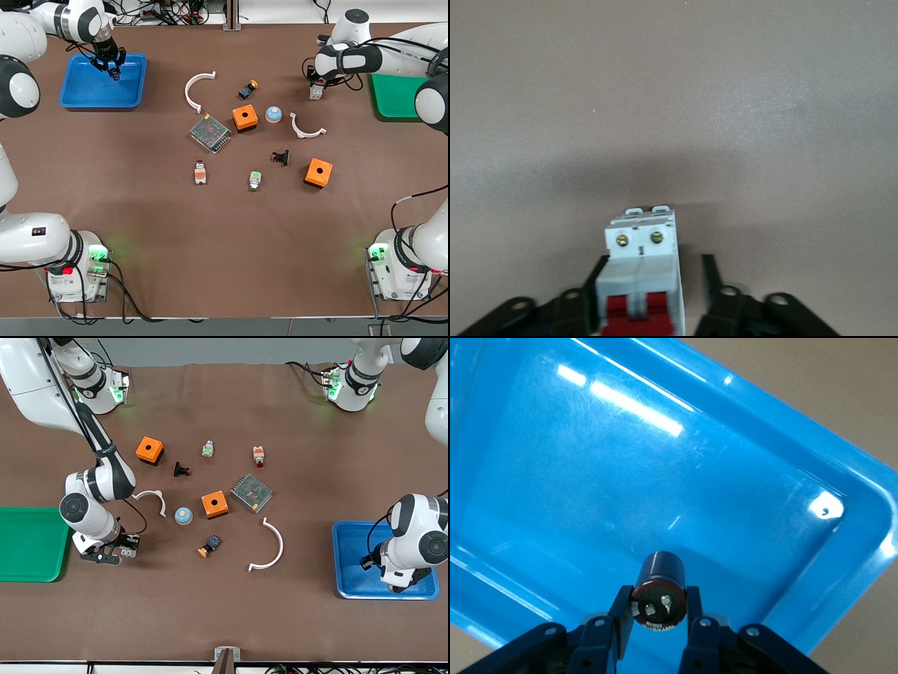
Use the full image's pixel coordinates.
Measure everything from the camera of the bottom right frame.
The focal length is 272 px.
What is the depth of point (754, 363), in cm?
17.6
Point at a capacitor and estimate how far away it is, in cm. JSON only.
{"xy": [660, 583], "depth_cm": 14.9}
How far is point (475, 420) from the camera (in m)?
0.206
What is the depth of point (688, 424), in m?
0.188
